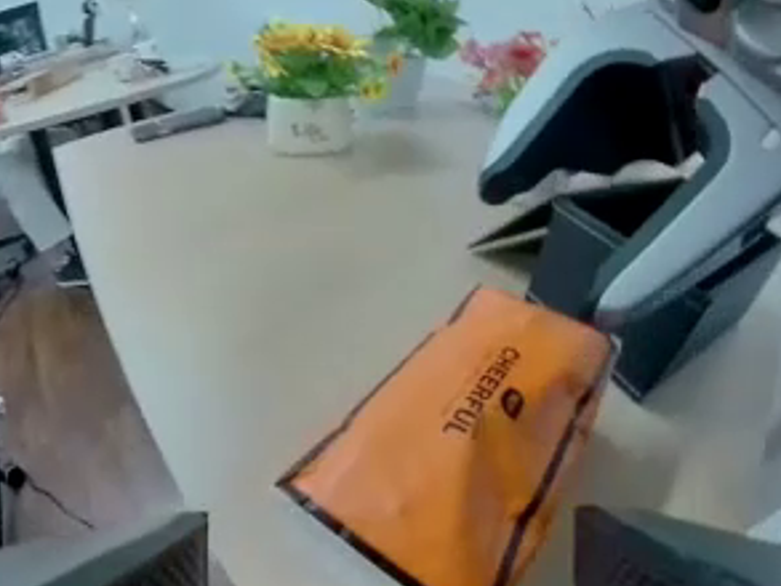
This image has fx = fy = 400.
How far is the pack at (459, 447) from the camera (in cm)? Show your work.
True size ≈ 8.0 cm
Edges: (384, 382), (549, 525)
Size in the image = sqrt((549 - 384)^2 + (525 - 382)^2) = 218 px
Distance from the camera = focal length * true size / size in the image = 400 * 8.0 / 218 = 14.7 cm
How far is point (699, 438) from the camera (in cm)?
22.9
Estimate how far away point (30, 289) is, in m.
1.332
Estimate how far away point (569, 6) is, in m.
0.771
